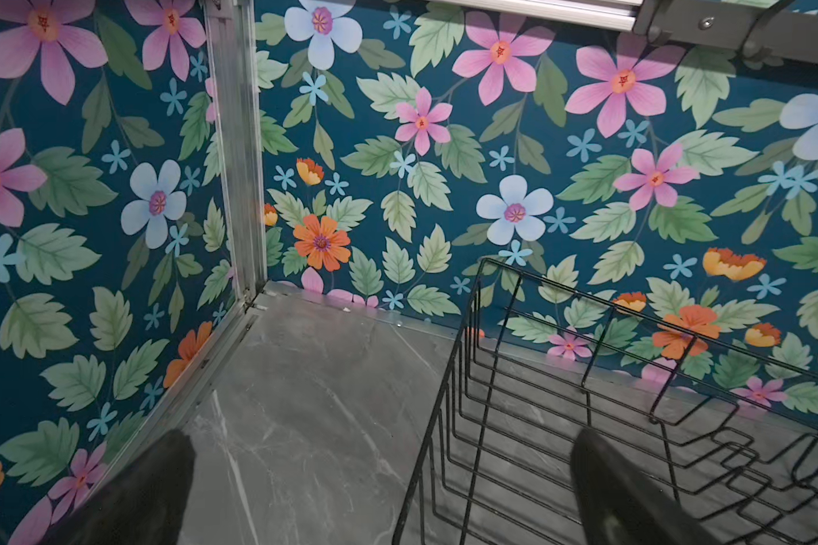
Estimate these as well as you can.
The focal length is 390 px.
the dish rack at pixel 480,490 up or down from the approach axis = down
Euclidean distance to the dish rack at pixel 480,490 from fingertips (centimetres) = 36
